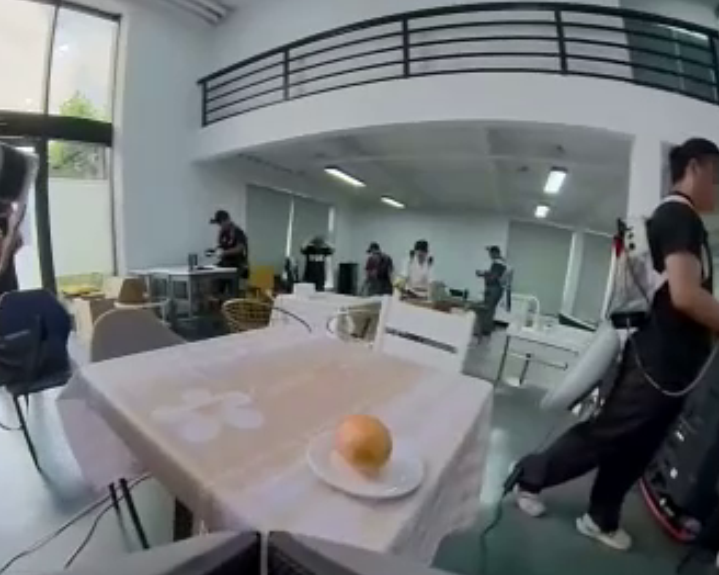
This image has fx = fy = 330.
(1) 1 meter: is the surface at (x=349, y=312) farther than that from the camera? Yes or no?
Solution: Yes.
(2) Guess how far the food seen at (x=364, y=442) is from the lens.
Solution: Approx. 0.36 meters.
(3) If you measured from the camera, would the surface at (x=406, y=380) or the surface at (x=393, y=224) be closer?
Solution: The surface at (x=406, y=380).
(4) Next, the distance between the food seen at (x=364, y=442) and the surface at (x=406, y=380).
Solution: Approx. 0.40 meters.
